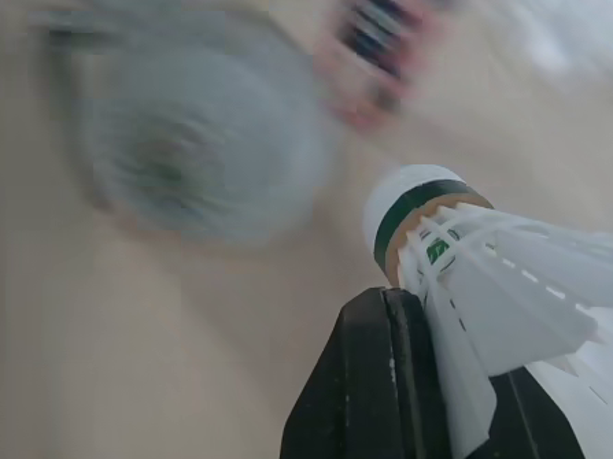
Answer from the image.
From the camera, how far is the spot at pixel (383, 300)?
About 7.6 cm from the camera.

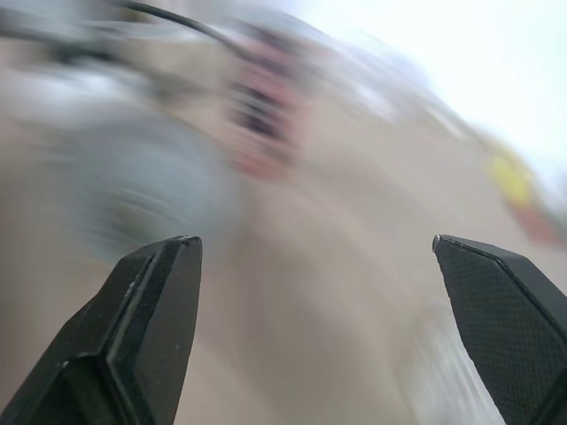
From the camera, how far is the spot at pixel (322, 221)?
About 32.4 cm from the camera.

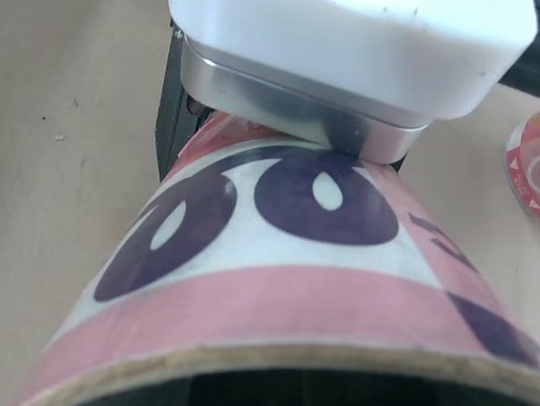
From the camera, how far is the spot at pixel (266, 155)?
About 6.7 cm from the camera.

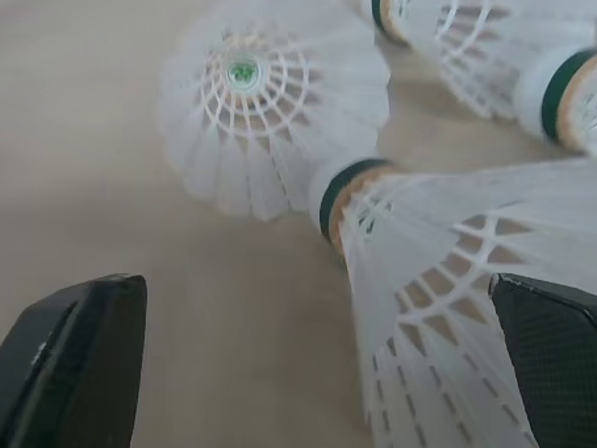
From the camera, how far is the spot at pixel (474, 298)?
About 11.1 cm from the camera.

